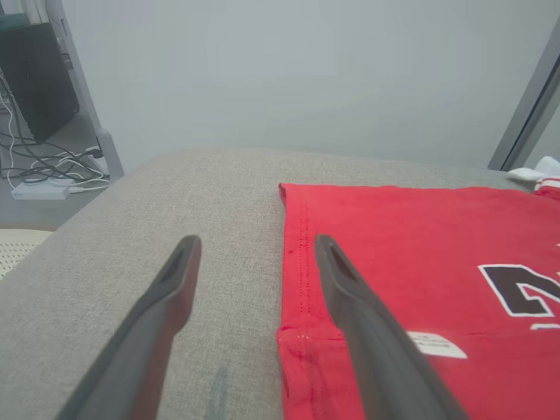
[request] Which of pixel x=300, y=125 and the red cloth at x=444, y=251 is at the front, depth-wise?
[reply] The red cloth at x=444, y=251 is nearer the lens.
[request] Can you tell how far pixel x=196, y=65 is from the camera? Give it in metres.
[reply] Roughly 0.613 m from the viewpoint.
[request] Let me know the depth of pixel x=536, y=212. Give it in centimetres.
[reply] 26.8 cm.
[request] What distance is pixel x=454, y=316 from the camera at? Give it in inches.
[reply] 6.9 in.
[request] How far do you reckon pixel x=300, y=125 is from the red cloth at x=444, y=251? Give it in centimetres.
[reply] 49.0 cm
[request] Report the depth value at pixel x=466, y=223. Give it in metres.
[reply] Close to 0.250 m.
